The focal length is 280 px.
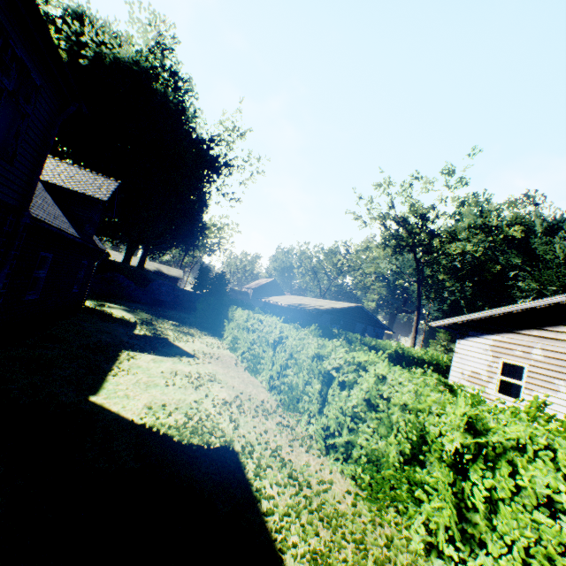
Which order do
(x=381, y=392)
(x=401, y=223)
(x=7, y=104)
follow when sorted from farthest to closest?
(x=401, y=223) > (x=7, y=104) > (x=381, y=392)

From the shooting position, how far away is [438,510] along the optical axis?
4020 millimetres

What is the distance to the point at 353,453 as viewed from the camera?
5.50 meters

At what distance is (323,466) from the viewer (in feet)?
18.6

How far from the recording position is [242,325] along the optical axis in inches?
587

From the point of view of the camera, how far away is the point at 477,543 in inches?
145

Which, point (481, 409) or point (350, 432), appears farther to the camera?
point (350, 432)

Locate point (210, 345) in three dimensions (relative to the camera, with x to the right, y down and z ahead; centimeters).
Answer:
(-392, 335, 1522)

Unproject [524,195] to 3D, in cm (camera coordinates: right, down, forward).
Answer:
(5152, -1874, 6028)

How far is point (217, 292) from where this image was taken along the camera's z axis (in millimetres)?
29766

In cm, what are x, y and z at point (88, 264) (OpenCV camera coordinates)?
(-1033, -96, 1505)

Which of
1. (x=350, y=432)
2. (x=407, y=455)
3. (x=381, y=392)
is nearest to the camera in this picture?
(x=407, y=455)

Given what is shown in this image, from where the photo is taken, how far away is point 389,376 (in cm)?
580

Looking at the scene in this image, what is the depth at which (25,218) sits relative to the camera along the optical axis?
289 inches

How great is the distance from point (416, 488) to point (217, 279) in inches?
1101

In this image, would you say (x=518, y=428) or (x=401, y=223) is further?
(x=401, y=223)

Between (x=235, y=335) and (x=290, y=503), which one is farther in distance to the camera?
(x=235, y=335)

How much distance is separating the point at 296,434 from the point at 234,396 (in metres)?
2.36

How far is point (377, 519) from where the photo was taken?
4551 mm

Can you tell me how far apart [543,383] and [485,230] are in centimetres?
2725

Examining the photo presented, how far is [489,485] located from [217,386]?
7.12m

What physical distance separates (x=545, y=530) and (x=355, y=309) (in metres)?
33.2

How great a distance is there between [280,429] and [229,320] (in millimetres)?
11600
